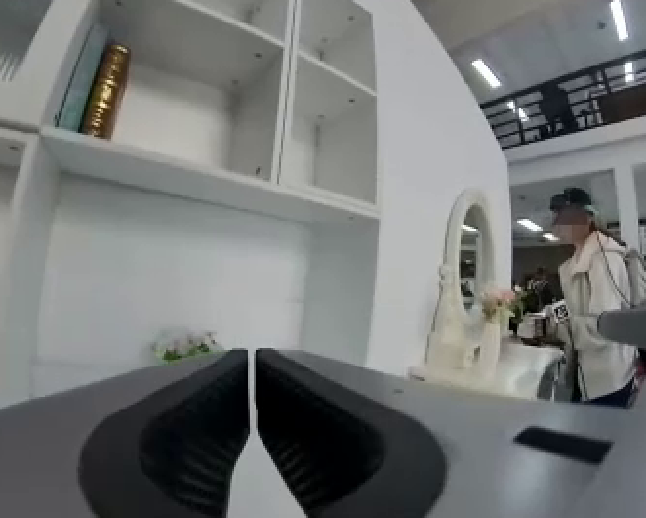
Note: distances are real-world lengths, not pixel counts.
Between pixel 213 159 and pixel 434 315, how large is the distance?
3.845 ft

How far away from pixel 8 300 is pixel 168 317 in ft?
1.227

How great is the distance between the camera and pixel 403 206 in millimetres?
1180

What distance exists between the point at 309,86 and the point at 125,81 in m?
0.445

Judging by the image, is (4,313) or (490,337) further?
(490,337)

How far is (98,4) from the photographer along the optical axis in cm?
30.8

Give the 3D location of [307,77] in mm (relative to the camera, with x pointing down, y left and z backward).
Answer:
(-434, 21, -630)

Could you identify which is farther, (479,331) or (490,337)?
(479,331)

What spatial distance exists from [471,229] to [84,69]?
6.132ft

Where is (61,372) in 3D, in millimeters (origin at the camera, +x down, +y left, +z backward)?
(269, 529, -461)

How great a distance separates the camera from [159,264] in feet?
1.972

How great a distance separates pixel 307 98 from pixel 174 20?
39.8 cm

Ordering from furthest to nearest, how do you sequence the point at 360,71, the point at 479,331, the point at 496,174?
the point at 496,174
the point at 479,331
the point at 360,71

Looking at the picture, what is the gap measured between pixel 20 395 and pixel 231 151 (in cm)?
69.7

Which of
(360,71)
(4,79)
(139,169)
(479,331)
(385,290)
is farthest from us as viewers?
(479,331)

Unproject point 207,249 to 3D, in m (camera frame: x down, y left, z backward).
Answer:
(-0.019, 0.277, -0.679)

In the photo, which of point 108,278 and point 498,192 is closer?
point 108,278

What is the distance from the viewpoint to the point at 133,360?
56.9 cm

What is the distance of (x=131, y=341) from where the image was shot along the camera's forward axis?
0.566m

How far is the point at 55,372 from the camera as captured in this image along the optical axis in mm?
453

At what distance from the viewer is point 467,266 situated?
1687 mm

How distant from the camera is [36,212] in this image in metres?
0.325

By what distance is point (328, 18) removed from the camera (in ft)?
2.412
